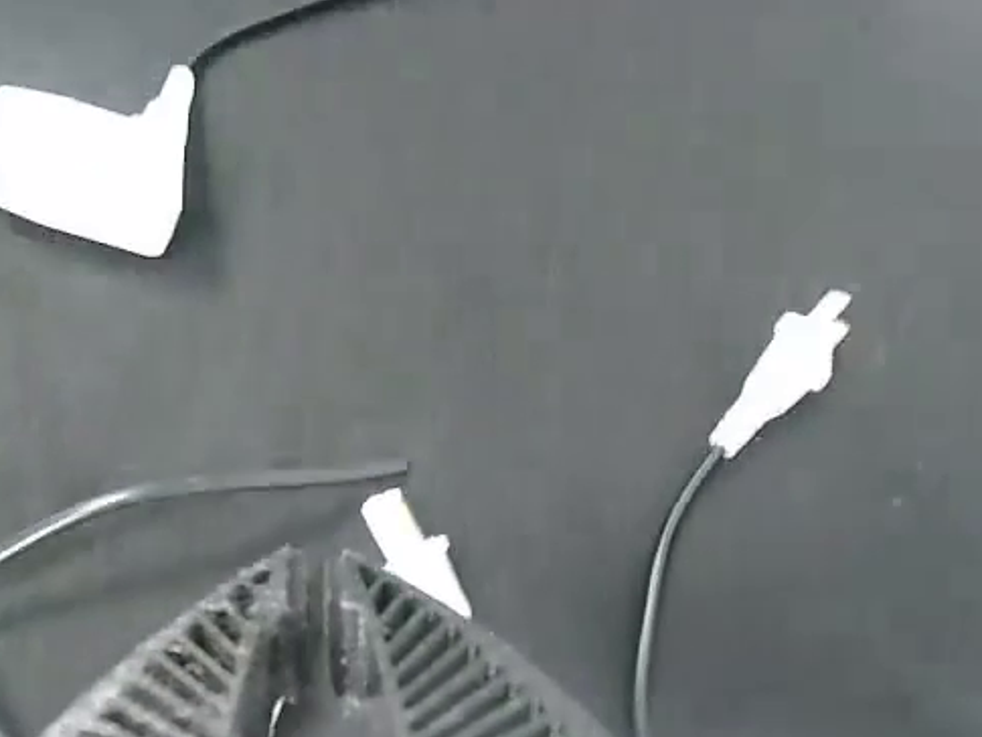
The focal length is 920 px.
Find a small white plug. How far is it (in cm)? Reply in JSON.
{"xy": [410, 549], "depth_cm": 22.8}
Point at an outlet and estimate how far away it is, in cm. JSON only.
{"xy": [77, 167], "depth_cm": 23.3}
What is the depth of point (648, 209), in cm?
26.9
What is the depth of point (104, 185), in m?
0.234
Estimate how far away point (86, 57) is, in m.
0.270
